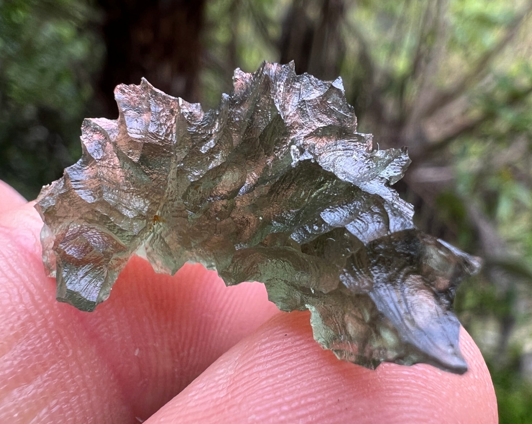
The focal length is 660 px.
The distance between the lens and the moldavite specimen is four centimetres.
